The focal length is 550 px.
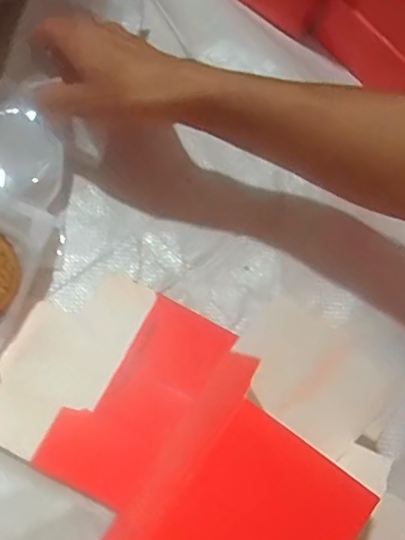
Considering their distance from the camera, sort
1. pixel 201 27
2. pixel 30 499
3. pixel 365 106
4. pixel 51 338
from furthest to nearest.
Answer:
pixel 201 27, pixel 51 338, pixel 30 499, pixel 365 106

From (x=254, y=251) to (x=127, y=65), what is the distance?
158 mm

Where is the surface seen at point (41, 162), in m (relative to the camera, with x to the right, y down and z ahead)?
(-0.121, -0.079, 0.423)

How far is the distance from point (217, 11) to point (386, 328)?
308 mm

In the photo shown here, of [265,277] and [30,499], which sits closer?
[30,499]

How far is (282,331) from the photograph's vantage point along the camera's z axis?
41.1 centimetres

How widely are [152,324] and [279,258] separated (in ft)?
0.360

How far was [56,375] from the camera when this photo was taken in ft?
1.248

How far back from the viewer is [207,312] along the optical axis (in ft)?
1.358

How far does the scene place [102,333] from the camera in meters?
0.397

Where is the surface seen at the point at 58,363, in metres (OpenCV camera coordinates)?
(-0.103, 0.067, 0.385)

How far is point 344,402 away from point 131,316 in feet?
0.551

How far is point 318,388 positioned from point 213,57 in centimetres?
29.5

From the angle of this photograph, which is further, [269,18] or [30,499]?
[269,18]

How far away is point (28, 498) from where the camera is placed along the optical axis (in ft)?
1.178

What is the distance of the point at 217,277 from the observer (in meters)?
0.425

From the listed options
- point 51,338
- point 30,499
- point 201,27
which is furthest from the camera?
point 201,27

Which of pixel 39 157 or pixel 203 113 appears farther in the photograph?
pixel 39 157

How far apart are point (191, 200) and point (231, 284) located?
0.282ft

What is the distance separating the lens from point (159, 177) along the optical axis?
0.462 metres

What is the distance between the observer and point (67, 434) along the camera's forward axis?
35.8 centimetres

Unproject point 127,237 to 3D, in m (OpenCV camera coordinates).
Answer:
(-0.059, -0.024, 0.435)

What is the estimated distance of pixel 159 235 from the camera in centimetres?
43.7
